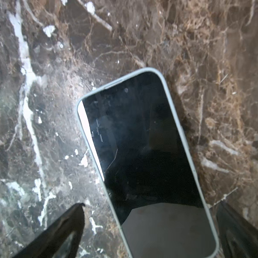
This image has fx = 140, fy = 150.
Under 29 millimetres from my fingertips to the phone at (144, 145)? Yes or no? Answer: No.
